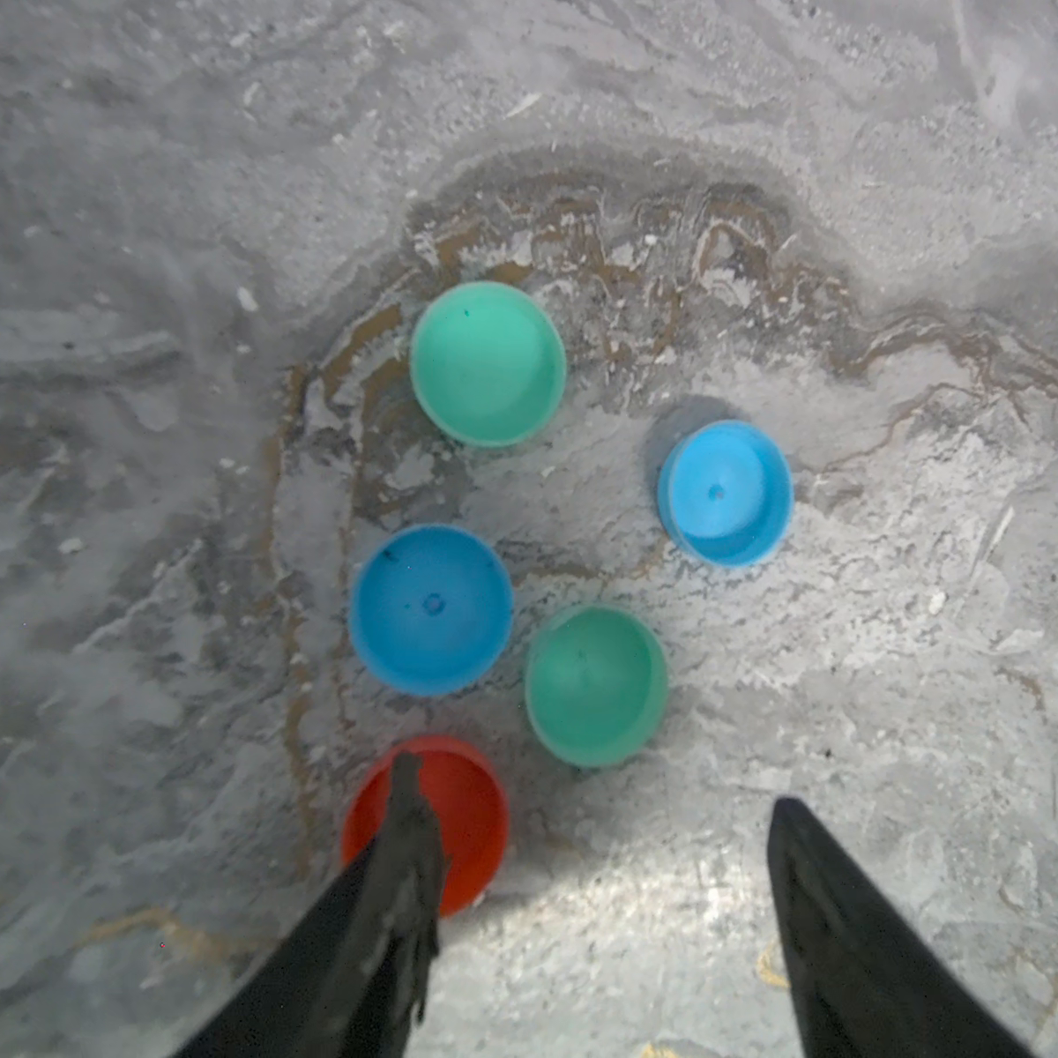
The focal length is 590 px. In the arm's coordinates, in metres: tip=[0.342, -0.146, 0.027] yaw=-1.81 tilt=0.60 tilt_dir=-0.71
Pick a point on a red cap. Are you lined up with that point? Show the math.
Red cap: pixel (480, 825)
Going straight down, the gripper lands at: (577, 789)
Error right in the image ≈ -0.018 m
Error up in the image ≈ -0.001 m
Image right, in the arm's axes = (cos(yaw), sin(yaw)) = (cos(-1.81), sin(-1.81)) = (-0.237, -0.972)
Image up, in the arm's axes = (-sin(yaw), cos(yaw)) = (0.972, -0.237)
Move = error right × image right + error up × image up = -0.018 × (-0.237, -0.972) + (-0.001) × (0.972, -0.237) = (0.003, 0.018) m
Target = tip + move = (0.342, -0.146) + (0.003, 0.018) = (0.345, -0.128) m
Length of the move = √(0.003² + 0.018²) = 0.018 m
Lined up (within 0.02 m)? 0.018 < 0.02, so yes
